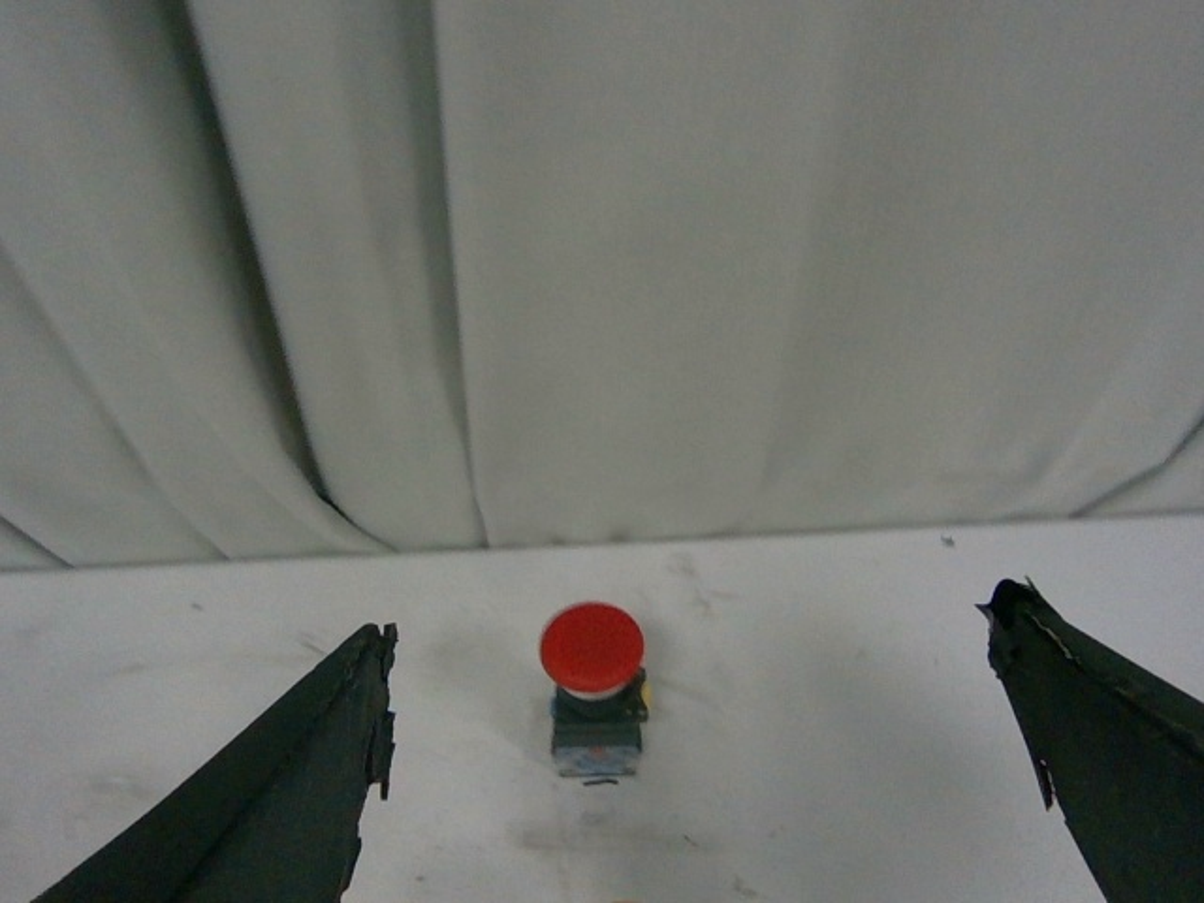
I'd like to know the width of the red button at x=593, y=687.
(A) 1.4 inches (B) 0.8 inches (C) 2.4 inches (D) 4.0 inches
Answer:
A
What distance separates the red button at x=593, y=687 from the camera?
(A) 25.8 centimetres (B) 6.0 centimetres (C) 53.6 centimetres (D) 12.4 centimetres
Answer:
A
